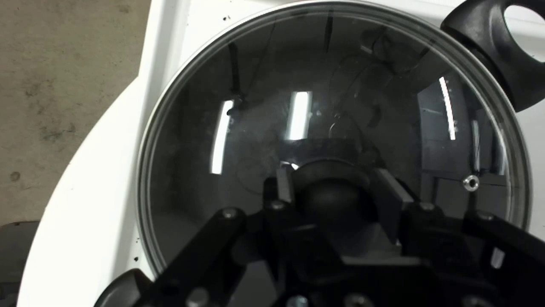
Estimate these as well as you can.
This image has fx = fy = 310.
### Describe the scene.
A pot with a clear, metal-rimmed lid and black handles sits on a white surface, seen from above. A black gripper reaches in from the bottom over the middle of the lid, and bright lights reflect in the glass. A drab, brownish-grey floor shows at the left.

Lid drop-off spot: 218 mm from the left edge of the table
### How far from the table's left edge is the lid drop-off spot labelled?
218 mm

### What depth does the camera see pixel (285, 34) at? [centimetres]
22cm

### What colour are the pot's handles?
The pot's handles are black.

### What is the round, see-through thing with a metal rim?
A glass pot lid.

